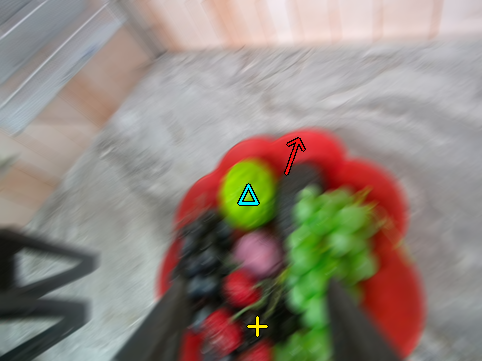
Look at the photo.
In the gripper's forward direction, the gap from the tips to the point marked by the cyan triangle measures 14.2 centimeters.
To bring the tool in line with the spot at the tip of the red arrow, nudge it right.
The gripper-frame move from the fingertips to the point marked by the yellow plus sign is 0.5 centimeters to the right, 11.8 centimeters down and 5.4 centimeters forward.
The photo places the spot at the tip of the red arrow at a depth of 28.7 centimeters.
